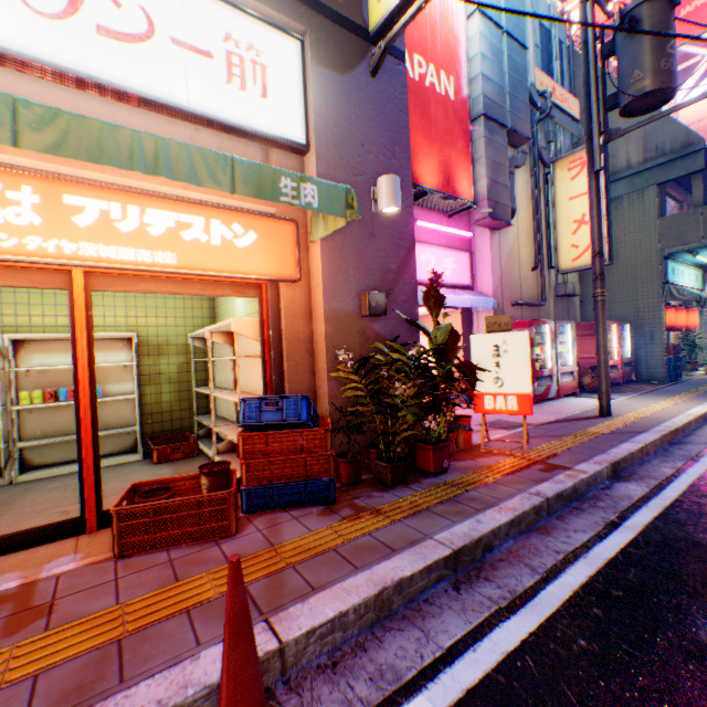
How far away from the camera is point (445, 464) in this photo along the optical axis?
4258 millimetres

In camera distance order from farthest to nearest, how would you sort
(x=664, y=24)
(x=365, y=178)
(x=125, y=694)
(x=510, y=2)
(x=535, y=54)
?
1. (x=535, y=54)
2. (x=510, y=2)
3. (x=664, y=24)
4. (x=365, y=178)
5. (x=125, y=694)

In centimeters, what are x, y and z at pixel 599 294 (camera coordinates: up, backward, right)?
(114, -682, 474)

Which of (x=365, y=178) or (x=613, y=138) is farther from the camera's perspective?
(x=613, y=138)

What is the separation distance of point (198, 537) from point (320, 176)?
401cm

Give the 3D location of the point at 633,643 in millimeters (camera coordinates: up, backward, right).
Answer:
(-1638, -1997, 1582)

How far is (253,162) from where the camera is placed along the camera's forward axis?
3.05 m

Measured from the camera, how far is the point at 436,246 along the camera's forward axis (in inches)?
344

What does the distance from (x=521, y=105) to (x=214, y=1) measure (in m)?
8.84

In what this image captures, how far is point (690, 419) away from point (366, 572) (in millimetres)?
7176

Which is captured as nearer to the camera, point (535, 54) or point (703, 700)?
point (703, 700)

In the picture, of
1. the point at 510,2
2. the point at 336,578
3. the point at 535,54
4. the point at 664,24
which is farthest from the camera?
the point at 535,54

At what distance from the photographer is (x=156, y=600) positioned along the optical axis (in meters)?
2.23

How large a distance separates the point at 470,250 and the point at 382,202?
605 cm

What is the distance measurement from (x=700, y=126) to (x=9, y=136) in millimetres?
38607

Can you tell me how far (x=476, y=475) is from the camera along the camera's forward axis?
161 inches

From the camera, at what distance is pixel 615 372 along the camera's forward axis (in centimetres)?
1146

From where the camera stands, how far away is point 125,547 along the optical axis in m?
2.78

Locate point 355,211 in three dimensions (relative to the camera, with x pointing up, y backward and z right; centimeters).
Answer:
(145, -360, 2)

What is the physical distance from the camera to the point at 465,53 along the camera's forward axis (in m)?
8.59

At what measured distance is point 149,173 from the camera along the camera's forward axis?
261 cm

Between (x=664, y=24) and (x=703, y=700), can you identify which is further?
(x=664, y=24)

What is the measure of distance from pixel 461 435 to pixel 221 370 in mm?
4184
